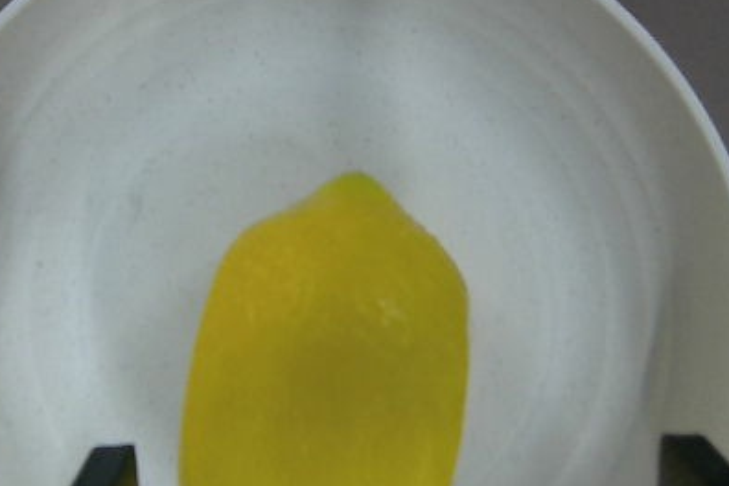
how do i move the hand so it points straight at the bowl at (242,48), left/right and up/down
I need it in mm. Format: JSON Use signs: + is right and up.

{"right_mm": -33, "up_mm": 77}

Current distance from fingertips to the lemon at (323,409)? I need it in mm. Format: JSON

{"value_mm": 17}

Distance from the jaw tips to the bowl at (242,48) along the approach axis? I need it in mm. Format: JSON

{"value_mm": 57}

